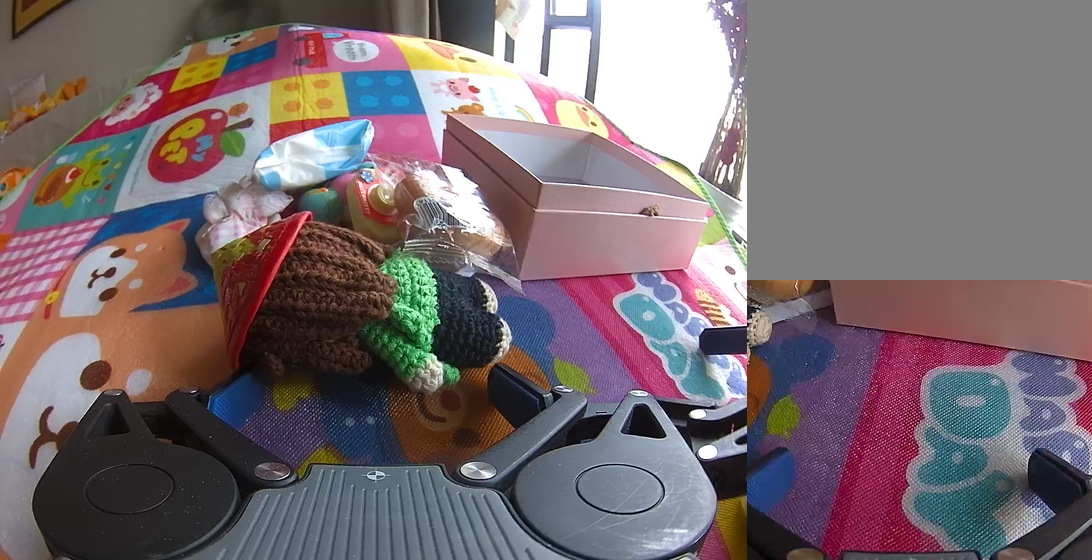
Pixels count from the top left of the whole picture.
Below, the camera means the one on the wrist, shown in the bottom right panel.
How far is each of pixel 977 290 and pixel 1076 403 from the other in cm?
8.2

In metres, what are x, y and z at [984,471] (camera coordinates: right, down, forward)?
(0.029, 0.024, 0.159)

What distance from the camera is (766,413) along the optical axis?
179 mm

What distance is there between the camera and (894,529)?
142 millimetres

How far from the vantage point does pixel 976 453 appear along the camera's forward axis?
16.5 cm

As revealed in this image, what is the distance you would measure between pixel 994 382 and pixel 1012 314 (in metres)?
0.04

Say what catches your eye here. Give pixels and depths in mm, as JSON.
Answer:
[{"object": "colourful play mat", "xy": [977, 418], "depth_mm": 178}]

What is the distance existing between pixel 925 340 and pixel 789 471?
12.0cm

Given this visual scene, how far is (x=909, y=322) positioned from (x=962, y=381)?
0.160ft

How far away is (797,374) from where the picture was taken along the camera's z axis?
197 millimetres

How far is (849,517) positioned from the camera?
145mm

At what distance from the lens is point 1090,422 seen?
17.4cm

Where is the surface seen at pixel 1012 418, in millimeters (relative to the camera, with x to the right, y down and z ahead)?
(47, 0, 177)

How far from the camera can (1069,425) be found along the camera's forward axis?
0.570ft

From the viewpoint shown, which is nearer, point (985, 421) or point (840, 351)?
point (985, 421)

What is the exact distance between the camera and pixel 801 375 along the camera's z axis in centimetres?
19.7

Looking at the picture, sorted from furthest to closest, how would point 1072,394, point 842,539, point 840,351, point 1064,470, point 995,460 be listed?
point 840,351 > point 1072,394 > point 995,460 > point 842,539 > point 1064,470

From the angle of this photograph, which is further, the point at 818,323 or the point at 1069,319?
the point at 818,323
